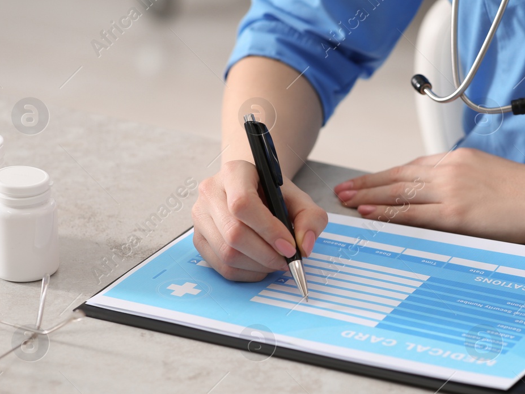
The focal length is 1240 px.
required jaw opening for the black pen at (272, 189) (cm)	1
the black pen at (272, 189) range from camera (cm)	72
